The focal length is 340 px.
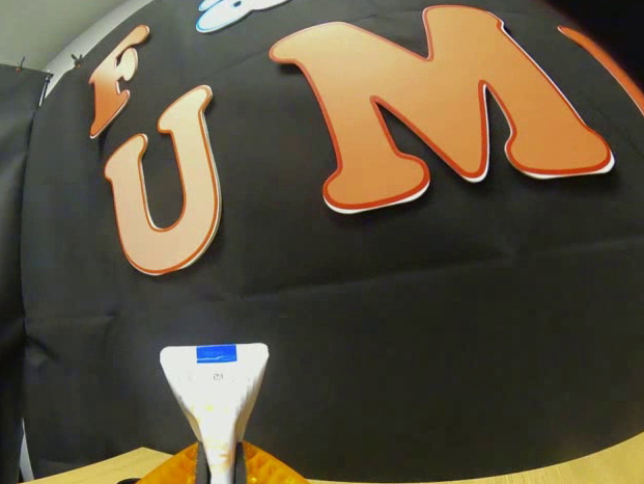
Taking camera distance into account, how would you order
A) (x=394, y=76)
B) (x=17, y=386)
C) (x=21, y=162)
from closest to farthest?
(x=394, y=76), (x=17, y=386), (x=21, y=162)

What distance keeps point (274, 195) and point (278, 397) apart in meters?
0.291

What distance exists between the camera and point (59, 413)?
45.3cm

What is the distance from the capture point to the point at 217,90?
447 millimetres

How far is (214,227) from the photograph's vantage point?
435 millimetres

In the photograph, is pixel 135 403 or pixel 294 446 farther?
pixel 135 403

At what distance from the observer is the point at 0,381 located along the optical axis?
39.8 cm

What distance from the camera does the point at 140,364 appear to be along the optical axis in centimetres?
48.1

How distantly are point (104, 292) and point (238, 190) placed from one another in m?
0.372

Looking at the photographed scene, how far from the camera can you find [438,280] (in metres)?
0.325

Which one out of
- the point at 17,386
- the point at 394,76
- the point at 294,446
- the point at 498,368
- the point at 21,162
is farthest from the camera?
the point at 21,162

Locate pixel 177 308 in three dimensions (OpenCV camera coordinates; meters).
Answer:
(-0.215, 0.112, 0.456)

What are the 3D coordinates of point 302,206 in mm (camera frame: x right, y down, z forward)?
(-21, -47, 385)

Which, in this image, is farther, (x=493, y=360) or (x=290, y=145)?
(x=290, y=145)

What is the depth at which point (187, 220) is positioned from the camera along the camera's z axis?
1.495ft

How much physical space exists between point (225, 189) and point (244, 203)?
3.9 centimetres

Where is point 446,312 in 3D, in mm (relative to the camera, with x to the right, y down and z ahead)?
(132, 72, 320)

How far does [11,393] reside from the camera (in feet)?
1.355

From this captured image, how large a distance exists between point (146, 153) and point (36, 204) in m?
0.391

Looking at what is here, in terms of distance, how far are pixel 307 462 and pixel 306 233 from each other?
348 mm

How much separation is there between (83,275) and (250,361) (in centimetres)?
59.8

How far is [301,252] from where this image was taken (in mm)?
385
